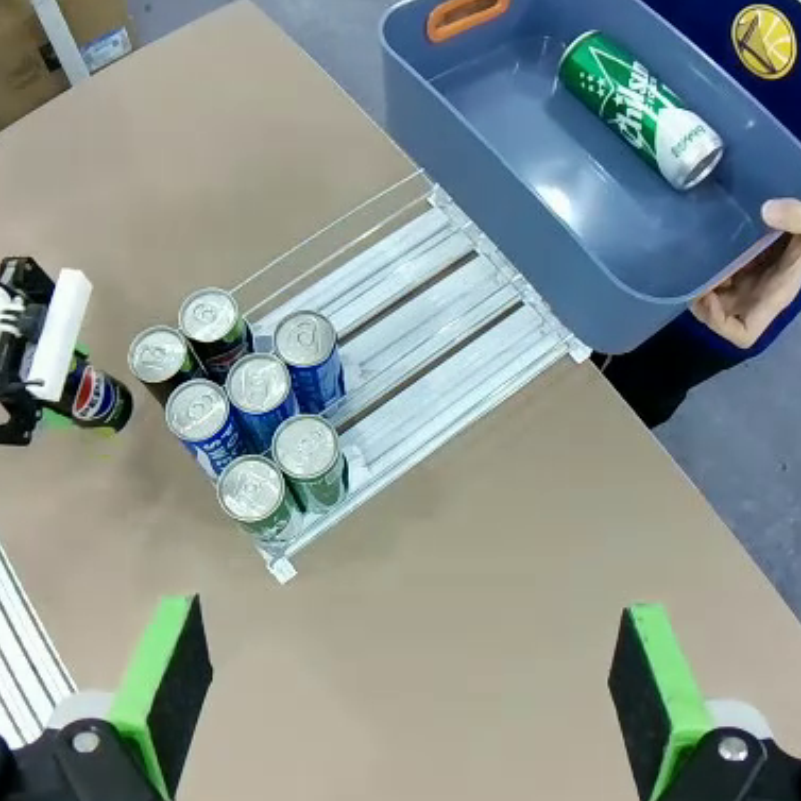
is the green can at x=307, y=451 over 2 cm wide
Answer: yes
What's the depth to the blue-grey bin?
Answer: 61.0 cm from the camera.
